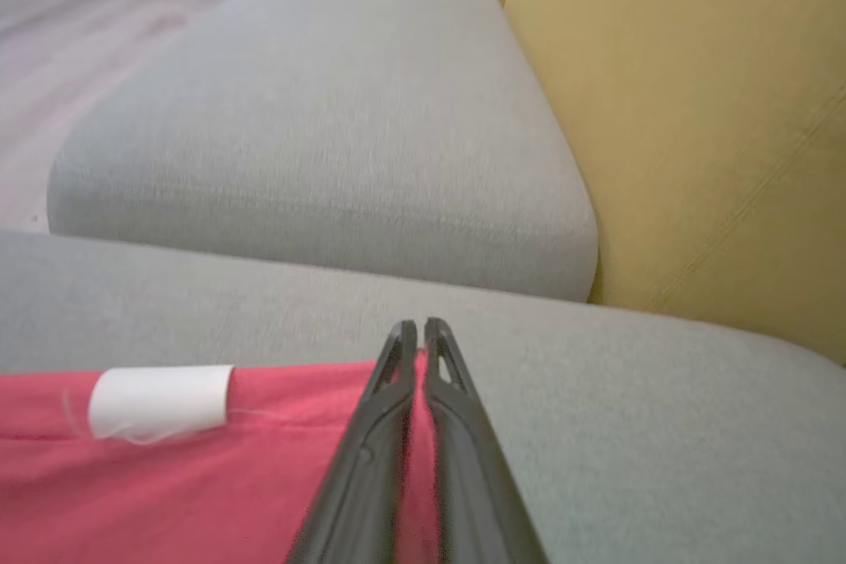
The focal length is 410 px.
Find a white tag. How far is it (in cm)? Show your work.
Pixel: (160, 404)
Edge pixels: (88, 407), (226, 404)
Apparent size = sqrt((226 - 88)^2 + (407 - 404)^2) = 138 px
Physical size: about 5.3 cm
Depth = focal length * physical size / apparent size = 410 * 5.3 / 138 = 15.7 cm
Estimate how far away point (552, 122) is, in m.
0.514
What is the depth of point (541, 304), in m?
0.289
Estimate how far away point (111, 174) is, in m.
0.342
